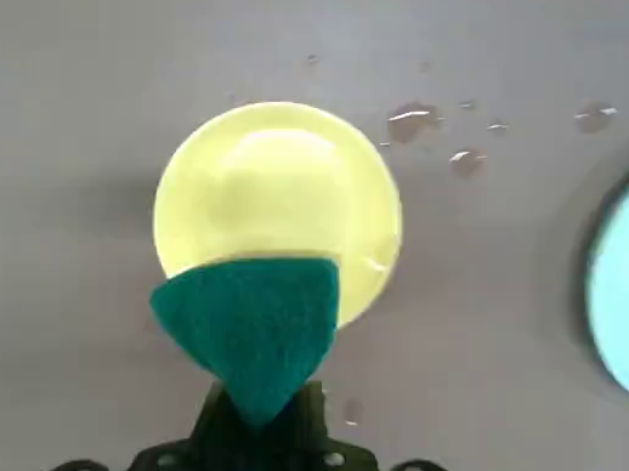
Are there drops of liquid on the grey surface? Yes, several drops are scattered on the surface.
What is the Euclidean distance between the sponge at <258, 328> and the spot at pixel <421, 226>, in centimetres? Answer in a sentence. Going straight from the sponge at <258, 328> to the spot at pixel <421, 226> covers 17 cm.
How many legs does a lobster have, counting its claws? A lobster has ten legs, counting its claws.
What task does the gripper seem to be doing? It seems to be wiping or scrubbing a dish.
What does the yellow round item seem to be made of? It seems to be made of smooth, shiny plastic.
